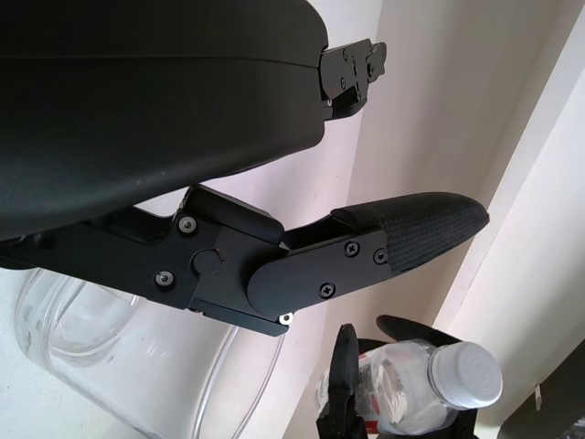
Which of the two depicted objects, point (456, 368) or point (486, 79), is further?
point (486, 79)

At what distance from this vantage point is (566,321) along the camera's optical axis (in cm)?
59.2

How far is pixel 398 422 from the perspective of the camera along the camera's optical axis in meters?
0.210

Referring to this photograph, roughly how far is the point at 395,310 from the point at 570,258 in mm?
307

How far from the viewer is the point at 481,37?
0.461 meters

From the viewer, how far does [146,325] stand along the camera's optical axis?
22.8 cm

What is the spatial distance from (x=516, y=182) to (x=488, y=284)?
0.229 meters

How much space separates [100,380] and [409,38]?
1.713 ft

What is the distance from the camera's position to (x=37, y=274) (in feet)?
0.537

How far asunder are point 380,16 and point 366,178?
24.2cm

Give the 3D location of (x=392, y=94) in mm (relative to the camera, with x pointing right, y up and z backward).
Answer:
(149, 181, -528)

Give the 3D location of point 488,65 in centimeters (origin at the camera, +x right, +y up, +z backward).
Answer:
(26.0, 20.1, -46.9)

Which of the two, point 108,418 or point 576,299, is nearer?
point 108,418

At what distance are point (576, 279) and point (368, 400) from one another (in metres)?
0.512

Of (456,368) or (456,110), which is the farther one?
(456,110)

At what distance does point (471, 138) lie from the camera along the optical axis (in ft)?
1.698

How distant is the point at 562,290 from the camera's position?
57.0 centimetres

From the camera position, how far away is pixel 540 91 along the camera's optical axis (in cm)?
39.8

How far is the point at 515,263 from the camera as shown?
0.571m

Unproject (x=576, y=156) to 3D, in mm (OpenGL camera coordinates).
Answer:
(376, 80, -469)

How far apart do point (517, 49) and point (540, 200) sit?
0.210 metres
